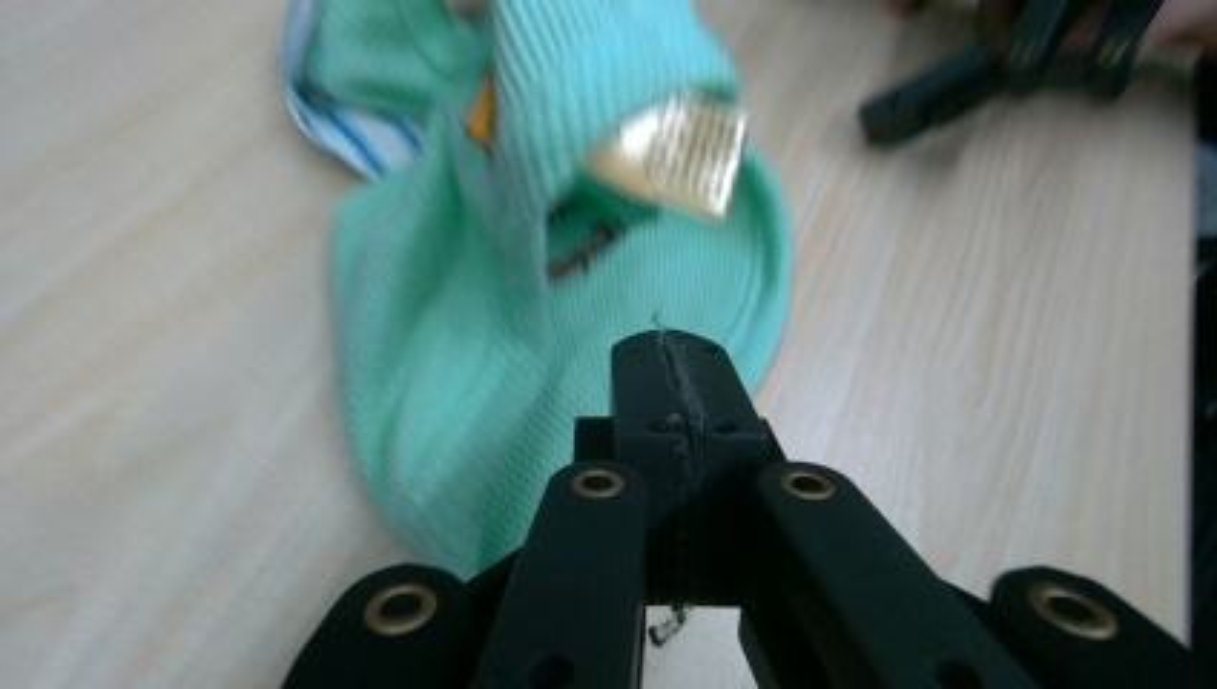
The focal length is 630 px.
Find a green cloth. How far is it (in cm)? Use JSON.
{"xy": [475, 345], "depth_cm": 15.7}
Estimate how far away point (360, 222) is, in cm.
16.6
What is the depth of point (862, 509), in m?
0.066
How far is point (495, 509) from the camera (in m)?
0.130
